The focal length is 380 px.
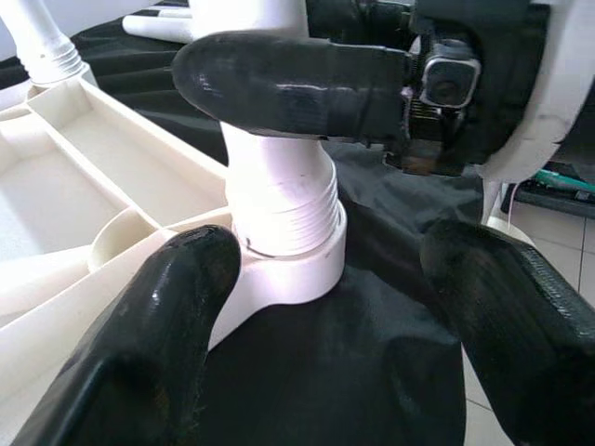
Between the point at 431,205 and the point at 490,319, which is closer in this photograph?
the point at 490,319

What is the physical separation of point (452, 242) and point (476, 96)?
0.033m

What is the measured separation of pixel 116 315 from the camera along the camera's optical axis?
61mm

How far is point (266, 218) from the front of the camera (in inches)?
7.00

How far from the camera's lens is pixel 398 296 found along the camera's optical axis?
22.5 centimetres

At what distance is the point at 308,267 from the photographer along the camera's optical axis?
0.199m

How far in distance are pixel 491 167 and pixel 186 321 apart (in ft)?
0.275

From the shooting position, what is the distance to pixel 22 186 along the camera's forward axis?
297 millimetres

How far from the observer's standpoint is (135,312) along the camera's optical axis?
0.061 metres

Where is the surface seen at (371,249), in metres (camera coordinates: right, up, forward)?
(0.047, -0.018, 0.252)

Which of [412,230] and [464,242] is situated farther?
[412,230]

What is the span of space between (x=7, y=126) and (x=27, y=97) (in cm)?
4.5

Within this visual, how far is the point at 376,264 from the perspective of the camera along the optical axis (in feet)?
0.801

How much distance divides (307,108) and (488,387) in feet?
0.228

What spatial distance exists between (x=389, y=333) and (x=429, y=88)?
0.511 feet

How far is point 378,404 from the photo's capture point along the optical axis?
0.186 metres

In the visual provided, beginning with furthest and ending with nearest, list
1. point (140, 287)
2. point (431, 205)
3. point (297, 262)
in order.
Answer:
1. point (431, 205)
2. point (297, 262)
3. point (140, 287)

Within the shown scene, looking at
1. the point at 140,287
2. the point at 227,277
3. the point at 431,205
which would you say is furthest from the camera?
the point at 431,205

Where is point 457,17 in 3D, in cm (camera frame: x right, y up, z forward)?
(3.3, 4.4, 8.0)

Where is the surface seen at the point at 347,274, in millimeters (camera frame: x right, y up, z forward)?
(29, -33, 240)

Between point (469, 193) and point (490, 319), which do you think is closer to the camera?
point (490, 319)

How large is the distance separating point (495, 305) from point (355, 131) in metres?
0.048

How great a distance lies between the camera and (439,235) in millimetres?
92
